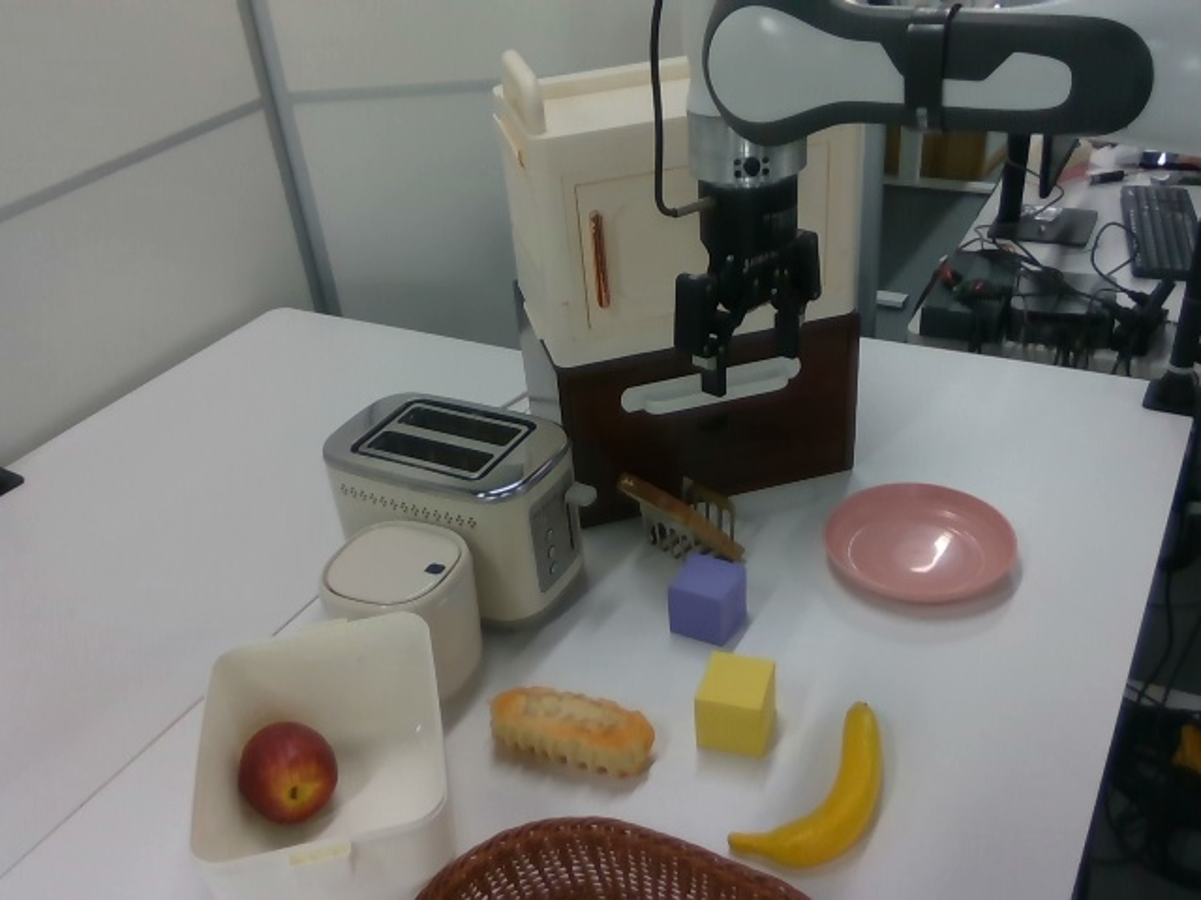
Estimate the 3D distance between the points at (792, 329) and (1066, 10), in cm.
38.2
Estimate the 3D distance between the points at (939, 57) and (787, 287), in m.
0.303
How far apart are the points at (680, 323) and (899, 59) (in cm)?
29.0
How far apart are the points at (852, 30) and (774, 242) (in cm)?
22.6
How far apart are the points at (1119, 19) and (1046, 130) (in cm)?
6.3
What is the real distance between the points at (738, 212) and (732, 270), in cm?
4.7
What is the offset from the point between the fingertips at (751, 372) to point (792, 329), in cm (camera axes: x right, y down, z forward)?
3.5, -3.6, 0.7
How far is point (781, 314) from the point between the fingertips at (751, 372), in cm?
5.7
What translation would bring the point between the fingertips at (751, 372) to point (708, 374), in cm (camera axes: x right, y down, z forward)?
-4.0, 0.4, -4.4
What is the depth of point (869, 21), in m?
0.642
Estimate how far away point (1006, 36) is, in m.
0.606
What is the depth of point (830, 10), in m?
0.653
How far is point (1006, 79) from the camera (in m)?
0.613
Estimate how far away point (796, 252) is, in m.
0.930
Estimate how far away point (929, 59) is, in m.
0.629
